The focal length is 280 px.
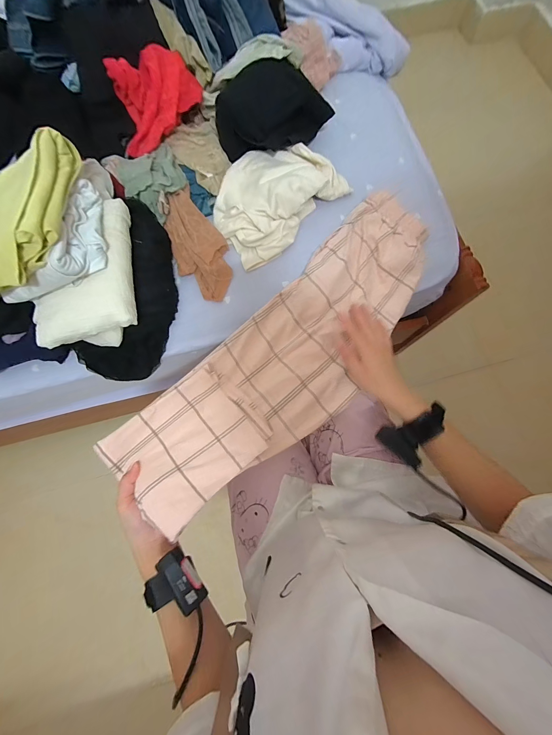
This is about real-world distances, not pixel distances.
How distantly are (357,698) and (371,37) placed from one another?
1016 millimetres

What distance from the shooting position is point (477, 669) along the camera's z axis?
154 millimetres

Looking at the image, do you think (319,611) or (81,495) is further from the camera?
(81,495)

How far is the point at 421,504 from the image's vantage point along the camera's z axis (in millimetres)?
461

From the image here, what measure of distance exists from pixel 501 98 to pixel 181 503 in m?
2.156

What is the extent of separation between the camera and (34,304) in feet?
1.438

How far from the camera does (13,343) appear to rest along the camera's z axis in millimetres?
462

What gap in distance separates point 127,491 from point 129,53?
2.467 ft

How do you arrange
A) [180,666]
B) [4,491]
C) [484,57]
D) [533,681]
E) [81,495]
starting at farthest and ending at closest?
[484,57]
[81,495]
[4,491]
[180,666]
[533,681]

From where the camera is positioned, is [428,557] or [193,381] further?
[193,381]

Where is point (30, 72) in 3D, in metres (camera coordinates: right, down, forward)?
(-0.462, -0.556, 0.530)

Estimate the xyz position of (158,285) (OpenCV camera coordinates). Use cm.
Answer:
(-20.8, -14.6, 49.6)

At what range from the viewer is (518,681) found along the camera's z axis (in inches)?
5.71

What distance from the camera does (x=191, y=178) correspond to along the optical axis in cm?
54.7

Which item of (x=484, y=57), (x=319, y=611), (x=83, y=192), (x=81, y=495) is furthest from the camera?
(x=484, y=57)

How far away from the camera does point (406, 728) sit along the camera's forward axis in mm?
155

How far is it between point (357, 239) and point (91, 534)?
1.326 metres

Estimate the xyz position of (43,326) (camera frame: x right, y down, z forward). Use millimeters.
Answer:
(-352, -61, 426)

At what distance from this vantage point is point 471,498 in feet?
1.272

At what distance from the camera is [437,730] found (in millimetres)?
151

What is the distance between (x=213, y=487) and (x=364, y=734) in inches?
11.40

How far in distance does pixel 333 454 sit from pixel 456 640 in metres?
0.329
